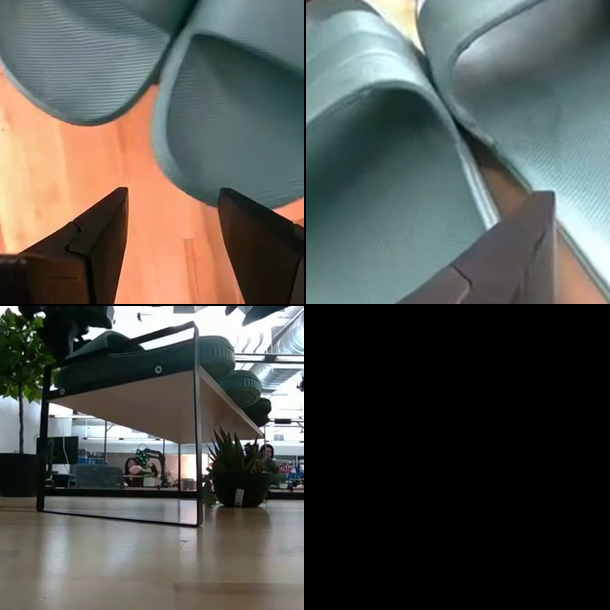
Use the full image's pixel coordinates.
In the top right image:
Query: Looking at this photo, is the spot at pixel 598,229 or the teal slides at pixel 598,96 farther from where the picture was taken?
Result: The teal slides at pixel 598,96.
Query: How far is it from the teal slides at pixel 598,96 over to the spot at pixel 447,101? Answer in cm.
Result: 5.9 centimeters.
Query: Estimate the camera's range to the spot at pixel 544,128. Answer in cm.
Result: 22.9 centimeters.
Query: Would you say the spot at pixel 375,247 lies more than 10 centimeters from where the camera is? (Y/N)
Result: Y.
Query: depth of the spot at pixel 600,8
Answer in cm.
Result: 23.5 centimeters.
